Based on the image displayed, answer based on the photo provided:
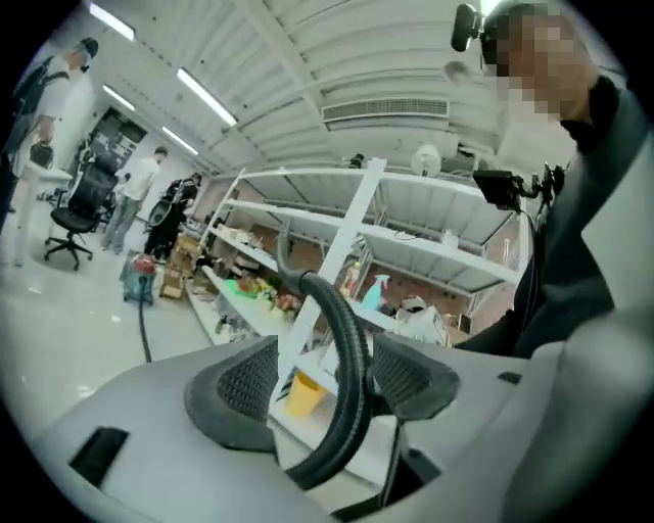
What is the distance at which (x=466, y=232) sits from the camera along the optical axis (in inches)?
39.72

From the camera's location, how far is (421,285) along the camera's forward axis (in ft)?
4.05

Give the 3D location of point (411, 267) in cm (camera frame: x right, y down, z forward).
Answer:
(67.0, 5.3, 116.3)

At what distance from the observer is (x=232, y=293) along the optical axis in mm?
1261

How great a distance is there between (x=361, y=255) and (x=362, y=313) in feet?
2.58

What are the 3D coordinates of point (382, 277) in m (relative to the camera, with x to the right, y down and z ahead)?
(0.301, 0.093, 0.825)

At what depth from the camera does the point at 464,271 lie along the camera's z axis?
0.73 meters

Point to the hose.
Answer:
(347,359)

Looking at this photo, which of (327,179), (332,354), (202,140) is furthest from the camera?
(202,140)

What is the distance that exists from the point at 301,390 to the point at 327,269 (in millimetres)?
742

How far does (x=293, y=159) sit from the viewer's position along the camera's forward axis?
109.61 inches

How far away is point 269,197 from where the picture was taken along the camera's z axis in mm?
2374

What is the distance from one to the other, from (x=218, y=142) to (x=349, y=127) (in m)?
3.68

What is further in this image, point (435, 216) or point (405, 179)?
point (435, 216)

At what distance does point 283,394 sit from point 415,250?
1.26 meters

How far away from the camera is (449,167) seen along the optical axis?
1336mm

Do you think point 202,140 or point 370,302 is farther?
point 202,140

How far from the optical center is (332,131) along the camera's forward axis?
148.3cm
